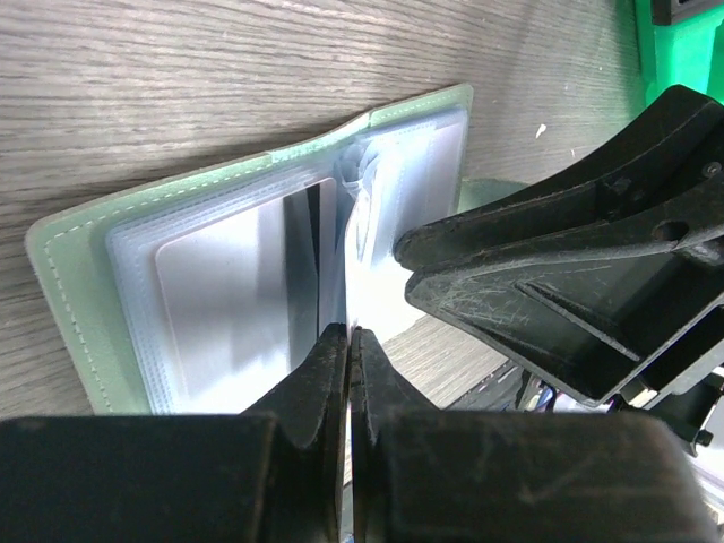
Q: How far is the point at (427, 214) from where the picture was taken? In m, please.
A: Approx. 0.196 metres
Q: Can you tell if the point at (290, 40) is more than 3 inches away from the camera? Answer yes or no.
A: Yes
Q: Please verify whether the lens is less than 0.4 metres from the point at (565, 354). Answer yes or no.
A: Yes
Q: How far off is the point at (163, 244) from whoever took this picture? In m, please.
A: Approx. 0.116 metres
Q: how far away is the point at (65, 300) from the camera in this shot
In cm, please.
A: Approx. 10.5 centimetres
